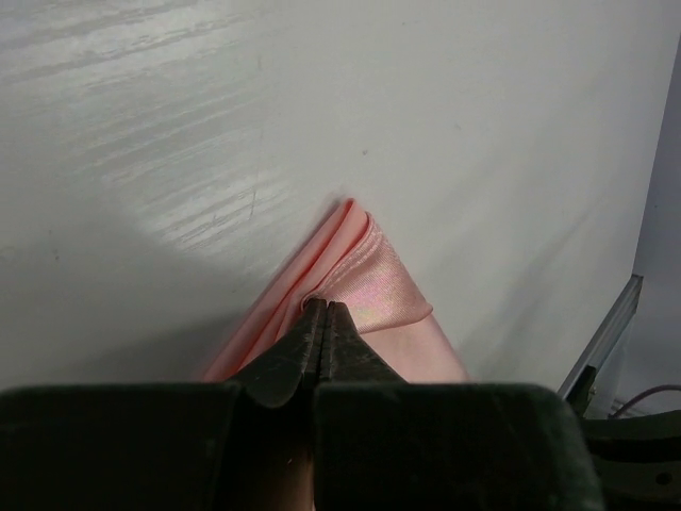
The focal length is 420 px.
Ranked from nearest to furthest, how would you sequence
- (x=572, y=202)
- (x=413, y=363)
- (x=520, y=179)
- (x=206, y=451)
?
(x=206, y=451), (x=413, y=363), (x=520, y=179), (x=572, y=202)

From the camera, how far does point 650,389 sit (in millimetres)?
732

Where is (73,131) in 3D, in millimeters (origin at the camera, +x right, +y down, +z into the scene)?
(-58, -28, 89)

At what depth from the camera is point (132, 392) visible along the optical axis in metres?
0.034

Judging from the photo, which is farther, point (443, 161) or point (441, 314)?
point (441, 314)

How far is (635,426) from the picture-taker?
0.238 metres

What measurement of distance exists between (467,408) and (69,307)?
99 millimetres

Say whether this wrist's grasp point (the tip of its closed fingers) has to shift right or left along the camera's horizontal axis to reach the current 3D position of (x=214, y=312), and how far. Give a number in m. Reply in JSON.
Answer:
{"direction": "left", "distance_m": 0.033}

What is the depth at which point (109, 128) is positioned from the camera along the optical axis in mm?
93

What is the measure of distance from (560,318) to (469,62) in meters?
0.301

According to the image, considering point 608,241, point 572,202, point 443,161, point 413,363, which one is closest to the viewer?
point 443,161

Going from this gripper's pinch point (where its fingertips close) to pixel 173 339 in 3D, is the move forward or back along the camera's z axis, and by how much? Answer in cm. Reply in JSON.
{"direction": "back", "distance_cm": 3.1}

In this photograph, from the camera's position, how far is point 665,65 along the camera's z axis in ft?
1.402

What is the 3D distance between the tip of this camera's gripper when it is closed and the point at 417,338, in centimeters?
7.6

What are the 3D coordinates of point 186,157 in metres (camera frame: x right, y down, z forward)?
(-0.041, -0.027, 0.107)

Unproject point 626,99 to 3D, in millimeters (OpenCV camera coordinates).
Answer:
(249, -142, 362)

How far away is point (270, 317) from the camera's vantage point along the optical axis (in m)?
0.140

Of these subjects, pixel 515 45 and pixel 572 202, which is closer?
pixel 515 45

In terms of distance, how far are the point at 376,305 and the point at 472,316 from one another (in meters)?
0.105

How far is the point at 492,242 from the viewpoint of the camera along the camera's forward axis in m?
0.249

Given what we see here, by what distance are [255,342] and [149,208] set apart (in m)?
0.056

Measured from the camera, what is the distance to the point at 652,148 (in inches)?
19.23

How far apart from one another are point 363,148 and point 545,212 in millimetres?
200

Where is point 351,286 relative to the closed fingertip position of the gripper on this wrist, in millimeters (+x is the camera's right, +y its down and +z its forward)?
(9, -6, 13)

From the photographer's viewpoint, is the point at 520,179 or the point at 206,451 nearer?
the point at 206,451

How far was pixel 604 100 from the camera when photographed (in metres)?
0.325
